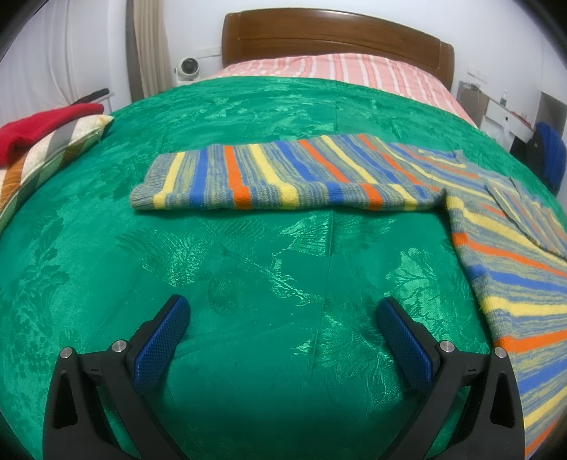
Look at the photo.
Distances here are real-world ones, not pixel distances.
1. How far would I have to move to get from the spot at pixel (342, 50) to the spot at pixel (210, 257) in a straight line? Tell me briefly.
Roughly 171.9 centimeters in a straight line.
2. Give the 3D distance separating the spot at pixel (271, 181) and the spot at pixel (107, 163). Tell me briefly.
Looks like 22.1 centimeters.
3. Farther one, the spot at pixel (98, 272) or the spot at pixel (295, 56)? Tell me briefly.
Farther: the spot at pixel (295, 56)
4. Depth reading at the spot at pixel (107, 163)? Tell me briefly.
Roughly 20.5 centimeters from the viewpoint.
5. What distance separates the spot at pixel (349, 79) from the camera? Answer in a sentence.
The depth is 101.0 centimeters.
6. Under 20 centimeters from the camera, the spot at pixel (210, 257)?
yes
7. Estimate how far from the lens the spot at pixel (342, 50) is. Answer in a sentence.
It's 114.9 centimeters away.
